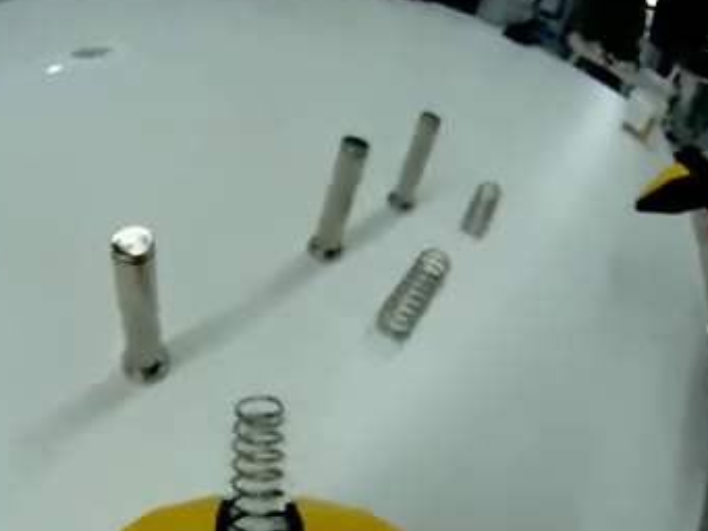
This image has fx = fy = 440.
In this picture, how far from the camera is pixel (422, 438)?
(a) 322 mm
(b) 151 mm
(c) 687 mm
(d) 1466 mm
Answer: (b) 151 mm
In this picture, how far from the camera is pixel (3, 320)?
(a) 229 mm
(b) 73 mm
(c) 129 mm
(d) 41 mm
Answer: (c) 129 mm
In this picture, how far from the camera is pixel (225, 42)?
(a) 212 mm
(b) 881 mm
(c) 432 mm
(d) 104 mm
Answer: (c) 432 mm
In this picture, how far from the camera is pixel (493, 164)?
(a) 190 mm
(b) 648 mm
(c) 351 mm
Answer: (c) 351 mm
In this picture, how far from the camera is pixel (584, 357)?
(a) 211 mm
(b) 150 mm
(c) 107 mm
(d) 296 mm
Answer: (a) 211 mm
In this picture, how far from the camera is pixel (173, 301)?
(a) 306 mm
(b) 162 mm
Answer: (b) 162 mm
